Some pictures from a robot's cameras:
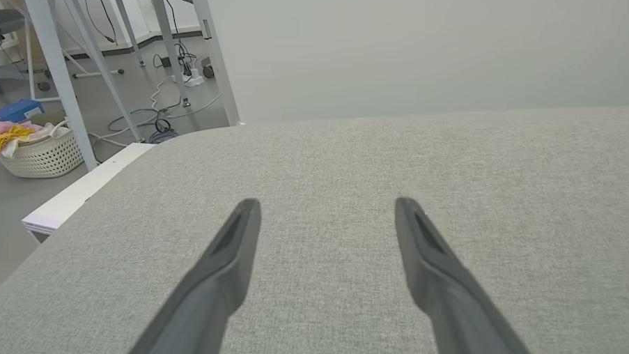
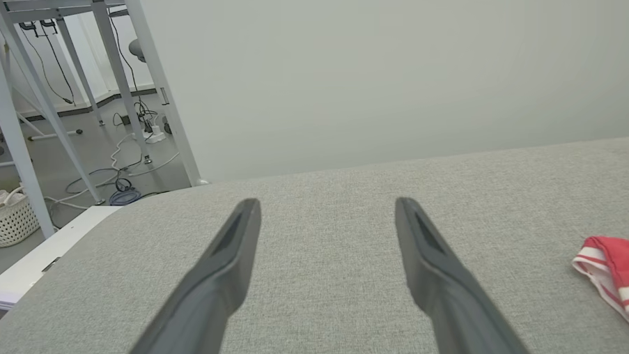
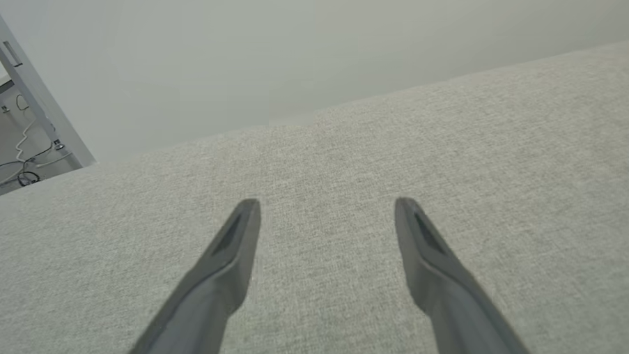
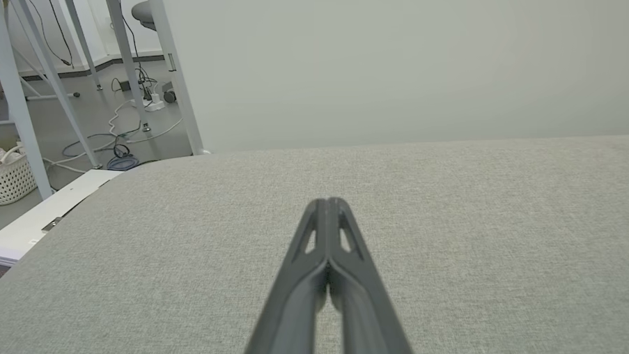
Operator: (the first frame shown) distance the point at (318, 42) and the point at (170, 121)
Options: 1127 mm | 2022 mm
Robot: 1127 mm
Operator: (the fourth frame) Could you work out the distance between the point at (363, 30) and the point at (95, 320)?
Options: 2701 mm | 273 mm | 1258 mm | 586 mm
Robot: 586 mm
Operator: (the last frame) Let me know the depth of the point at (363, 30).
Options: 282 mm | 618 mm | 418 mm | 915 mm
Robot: 618 mm
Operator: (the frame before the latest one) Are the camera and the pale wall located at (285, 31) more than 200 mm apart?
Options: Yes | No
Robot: Yes
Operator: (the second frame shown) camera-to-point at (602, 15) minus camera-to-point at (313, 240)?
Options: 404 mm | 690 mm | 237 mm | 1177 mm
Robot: 237 mm
